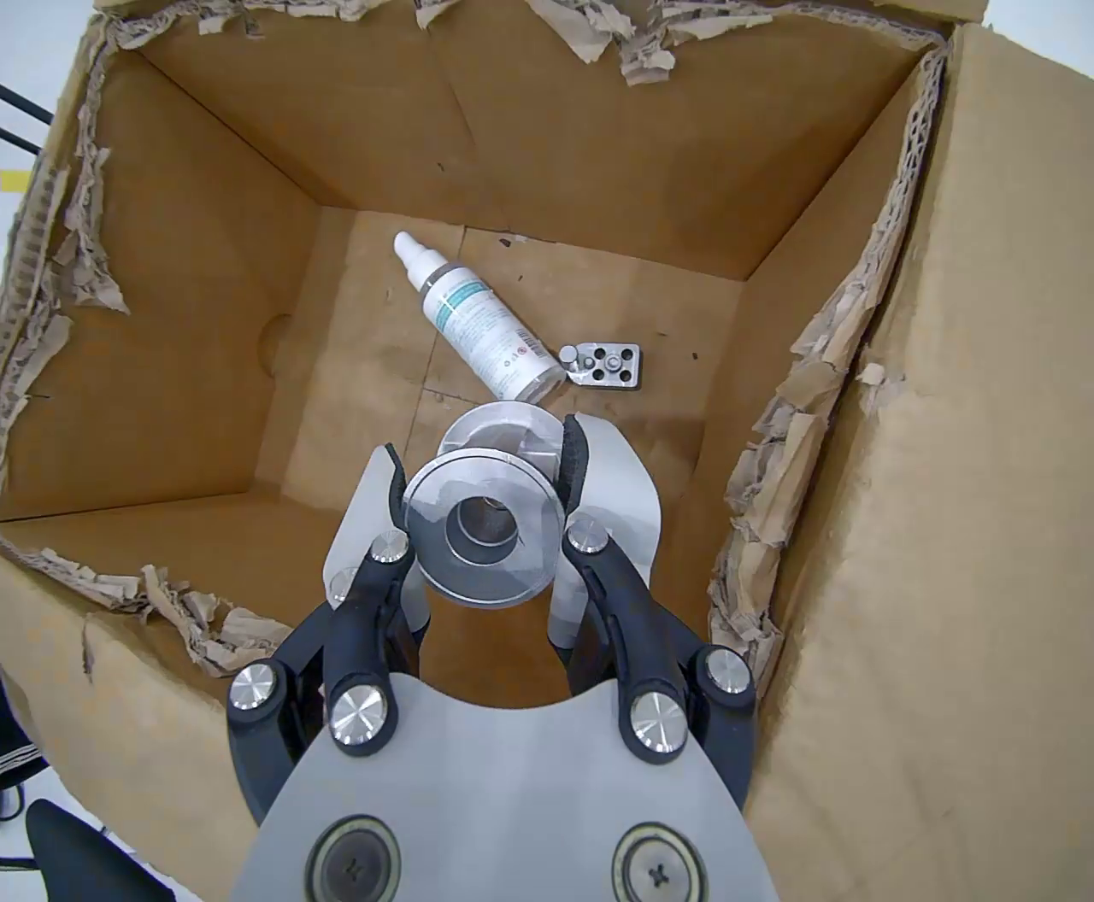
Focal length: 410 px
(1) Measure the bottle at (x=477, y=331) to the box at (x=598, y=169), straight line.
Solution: roughly 10.1 centimeters
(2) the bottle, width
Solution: That'd be about 3.9 centimeters.
